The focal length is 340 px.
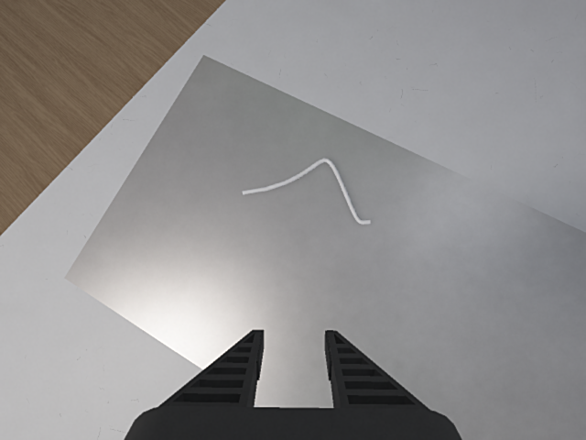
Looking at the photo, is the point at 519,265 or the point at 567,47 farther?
the point at 567,47

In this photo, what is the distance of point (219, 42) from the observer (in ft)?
1.53

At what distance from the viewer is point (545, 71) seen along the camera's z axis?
0.41 m

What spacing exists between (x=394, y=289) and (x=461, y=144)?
0.19 meters

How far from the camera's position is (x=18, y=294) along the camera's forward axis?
432 millimetres

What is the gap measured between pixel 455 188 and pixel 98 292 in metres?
0.45

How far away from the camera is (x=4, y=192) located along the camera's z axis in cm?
115.4

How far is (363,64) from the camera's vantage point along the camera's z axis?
1.437 feet

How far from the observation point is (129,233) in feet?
1.41

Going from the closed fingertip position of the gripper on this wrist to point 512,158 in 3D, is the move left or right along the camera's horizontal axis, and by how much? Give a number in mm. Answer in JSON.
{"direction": "right", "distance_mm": 257}

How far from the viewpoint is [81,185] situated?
45.0 centimetres

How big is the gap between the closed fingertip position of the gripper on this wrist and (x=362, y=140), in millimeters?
301

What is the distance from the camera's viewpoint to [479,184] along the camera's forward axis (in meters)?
0.40

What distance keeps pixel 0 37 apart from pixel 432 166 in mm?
1648

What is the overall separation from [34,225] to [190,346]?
26.6 centimetres

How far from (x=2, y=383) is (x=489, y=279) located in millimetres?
590

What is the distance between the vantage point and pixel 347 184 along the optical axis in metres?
0.41

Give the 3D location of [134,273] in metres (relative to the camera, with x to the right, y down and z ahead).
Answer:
(-0.197, 0.066, 0.421)

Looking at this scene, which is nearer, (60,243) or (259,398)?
(259,398)

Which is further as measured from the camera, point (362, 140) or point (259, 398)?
point (362, 140)

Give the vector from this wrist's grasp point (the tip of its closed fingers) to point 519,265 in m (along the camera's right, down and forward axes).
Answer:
(0.251, -0.013, 0.196)

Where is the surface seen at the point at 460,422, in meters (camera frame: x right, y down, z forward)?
(0.176, 0.212, 0.357)

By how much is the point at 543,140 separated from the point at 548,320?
204mm

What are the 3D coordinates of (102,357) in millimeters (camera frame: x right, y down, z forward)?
(-229, 164, 408)

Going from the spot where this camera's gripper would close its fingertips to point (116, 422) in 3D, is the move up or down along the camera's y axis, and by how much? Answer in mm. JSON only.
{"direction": "down", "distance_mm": 171}
